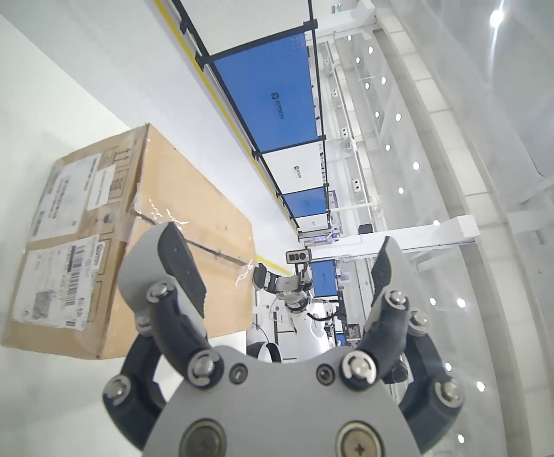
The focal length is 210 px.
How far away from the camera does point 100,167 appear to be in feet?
0.727

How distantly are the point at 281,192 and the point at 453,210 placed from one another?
4.443 m

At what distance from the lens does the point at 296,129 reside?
2912 millimetres

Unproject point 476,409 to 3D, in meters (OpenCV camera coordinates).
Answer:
(4.590, 4.300, 4.260)

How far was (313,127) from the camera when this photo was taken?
2.907 m

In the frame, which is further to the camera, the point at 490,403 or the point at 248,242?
the point at 490,403

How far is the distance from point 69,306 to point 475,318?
687.1 cm

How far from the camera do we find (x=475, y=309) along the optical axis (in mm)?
4638

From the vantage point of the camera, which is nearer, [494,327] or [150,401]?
[150,401]

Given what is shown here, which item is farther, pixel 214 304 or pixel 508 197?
pixel 508 197

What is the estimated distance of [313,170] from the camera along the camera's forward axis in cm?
382.3

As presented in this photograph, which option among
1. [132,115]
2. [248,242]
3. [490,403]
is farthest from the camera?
[490,403]

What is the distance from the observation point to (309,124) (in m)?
2.843

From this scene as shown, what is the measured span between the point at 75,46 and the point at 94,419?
4.722 ft

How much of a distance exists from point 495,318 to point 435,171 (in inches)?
149.71

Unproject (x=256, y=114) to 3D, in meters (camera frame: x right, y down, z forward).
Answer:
(-0.342, -1.462, 2.626)

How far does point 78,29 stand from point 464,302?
7.381m

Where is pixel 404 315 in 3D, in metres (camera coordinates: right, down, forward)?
(0.044, 0.032, 0.074)

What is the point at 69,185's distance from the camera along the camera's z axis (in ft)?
0.746

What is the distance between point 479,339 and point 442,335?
0.867m

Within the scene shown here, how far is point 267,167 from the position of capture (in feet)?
11.957

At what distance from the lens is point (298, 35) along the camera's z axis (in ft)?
6.039

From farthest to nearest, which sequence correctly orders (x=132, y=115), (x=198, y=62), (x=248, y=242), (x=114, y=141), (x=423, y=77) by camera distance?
(x=423, y=77) > (x=198, y=62) > (x=132, y=115) > (x=248, y=242) > (x=114, y=141)
